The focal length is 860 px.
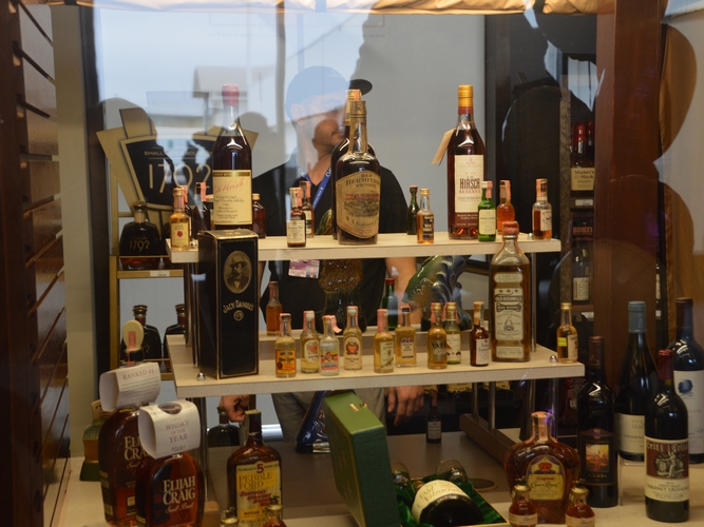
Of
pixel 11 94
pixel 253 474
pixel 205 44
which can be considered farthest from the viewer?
pixel 205 44

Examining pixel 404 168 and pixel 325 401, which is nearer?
pixel 325 401

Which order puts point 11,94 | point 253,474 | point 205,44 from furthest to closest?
1. point 205,44
2. point 253,474
3. point 11,94

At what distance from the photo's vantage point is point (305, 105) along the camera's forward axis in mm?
2386

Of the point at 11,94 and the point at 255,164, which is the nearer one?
the point at 11,94

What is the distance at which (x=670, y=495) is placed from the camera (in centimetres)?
193

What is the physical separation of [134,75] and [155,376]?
0.91m

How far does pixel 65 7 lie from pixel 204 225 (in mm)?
677

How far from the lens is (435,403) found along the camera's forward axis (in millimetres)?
2437

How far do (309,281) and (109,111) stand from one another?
0.70m

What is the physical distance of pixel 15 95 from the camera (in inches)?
61.7

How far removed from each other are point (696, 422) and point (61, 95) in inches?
72.9

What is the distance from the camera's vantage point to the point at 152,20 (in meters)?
2.29

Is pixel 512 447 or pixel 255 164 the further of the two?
pixel 255 164

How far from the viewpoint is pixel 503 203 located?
6.83 feet

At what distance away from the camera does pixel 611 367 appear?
2428 mm

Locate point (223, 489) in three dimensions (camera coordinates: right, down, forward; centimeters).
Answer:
(-31, 55, 209)

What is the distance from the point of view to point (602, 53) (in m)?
2.43

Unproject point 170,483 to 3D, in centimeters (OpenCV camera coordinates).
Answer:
(-36, 44, 174)

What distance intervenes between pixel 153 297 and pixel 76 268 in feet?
0.71

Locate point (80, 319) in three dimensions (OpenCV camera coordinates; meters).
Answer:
(-0.73, 0.15, 2.34)

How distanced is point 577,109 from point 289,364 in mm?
1191

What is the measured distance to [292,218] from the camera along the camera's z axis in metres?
1.99
